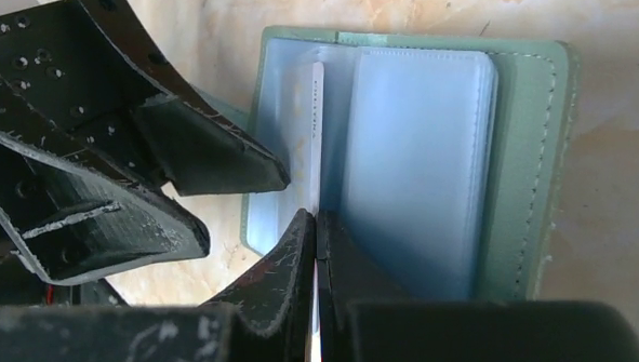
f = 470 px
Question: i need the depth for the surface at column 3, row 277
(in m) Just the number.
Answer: 0.477

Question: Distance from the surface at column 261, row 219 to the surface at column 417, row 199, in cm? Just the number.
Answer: 9.8

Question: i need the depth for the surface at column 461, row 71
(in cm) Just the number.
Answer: 11.0

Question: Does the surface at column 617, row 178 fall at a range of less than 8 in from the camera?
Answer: Yep

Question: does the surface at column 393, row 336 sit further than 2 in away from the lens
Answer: Nope

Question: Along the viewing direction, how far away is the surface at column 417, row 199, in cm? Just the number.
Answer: 12.1

